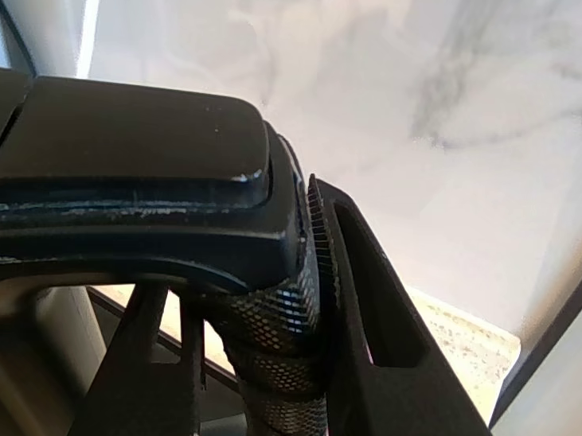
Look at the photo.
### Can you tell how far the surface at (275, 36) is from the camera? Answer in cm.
39.7 centimetres

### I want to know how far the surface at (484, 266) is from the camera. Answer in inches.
16.3 inches

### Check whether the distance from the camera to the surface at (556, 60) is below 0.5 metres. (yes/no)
Yes

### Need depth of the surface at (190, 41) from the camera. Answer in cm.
43.8 centimetres

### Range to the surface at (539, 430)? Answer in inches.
18.3 inches

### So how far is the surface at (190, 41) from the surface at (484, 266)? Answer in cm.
30.3 centimetres

